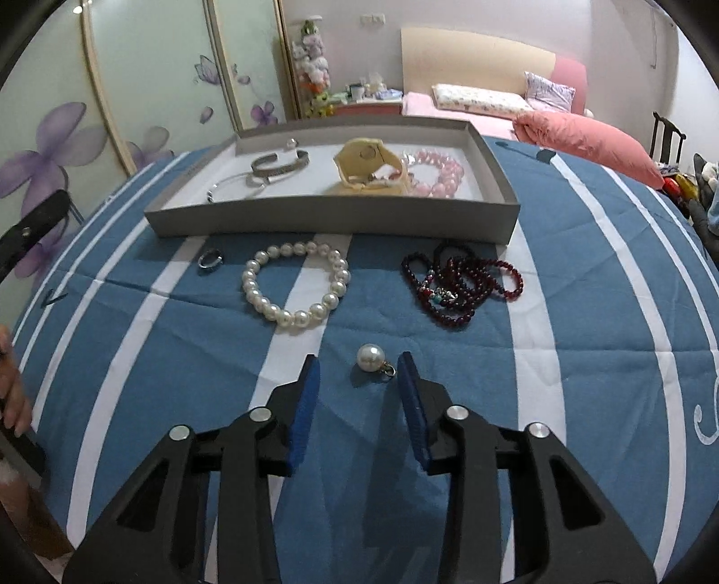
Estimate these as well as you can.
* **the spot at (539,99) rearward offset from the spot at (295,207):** 1104 mm.
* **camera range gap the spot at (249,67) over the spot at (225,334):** 1022 mm.
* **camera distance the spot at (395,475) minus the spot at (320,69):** -1390 mm.
